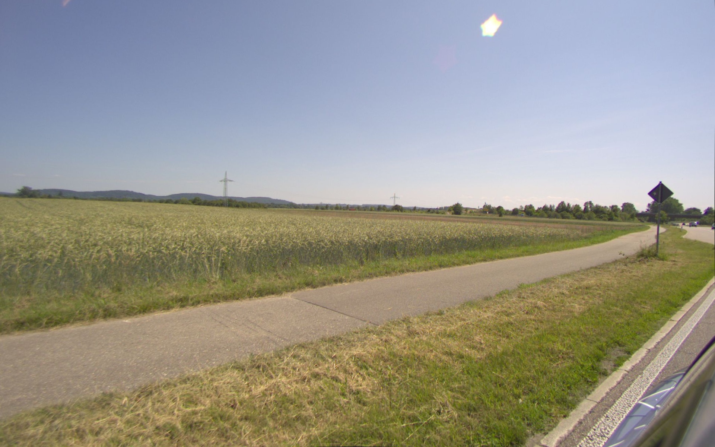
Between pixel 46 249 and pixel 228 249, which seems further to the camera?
pixel 228 249

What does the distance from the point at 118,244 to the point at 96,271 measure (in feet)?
6.85

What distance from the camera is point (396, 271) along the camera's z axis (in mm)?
10202

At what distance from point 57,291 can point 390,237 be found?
9495mm

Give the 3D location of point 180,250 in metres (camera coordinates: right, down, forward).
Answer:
(-4.20, 0.72, 9.00)

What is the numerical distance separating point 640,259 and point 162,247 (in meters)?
16.1

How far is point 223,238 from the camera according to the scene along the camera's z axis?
10.2 m

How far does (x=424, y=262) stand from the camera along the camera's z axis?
1138cm

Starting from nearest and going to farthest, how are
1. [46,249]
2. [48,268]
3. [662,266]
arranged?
[48,268] < [46,249] < [662,266]

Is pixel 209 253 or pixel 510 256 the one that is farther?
pixel 510 256

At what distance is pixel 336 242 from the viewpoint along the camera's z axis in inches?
420

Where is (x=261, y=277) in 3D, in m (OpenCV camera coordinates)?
(-2.11, 1.30, 8.59)

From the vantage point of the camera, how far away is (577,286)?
8.19 m

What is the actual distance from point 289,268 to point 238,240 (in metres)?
2.21

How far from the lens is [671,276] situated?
9316 mm

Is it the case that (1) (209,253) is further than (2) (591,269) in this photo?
No

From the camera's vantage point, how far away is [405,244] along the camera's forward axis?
13.3 m

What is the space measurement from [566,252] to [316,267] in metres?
13.4

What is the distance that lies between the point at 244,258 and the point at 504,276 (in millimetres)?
6943

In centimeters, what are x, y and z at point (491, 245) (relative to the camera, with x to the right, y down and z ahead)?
(635, 117, 1697)

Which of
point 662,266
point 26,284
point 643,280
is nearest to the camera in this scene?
point 26,284

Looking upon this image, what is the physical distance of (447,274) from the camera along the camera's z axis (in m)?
10.2

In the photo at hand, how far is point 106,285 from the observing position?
703 cm
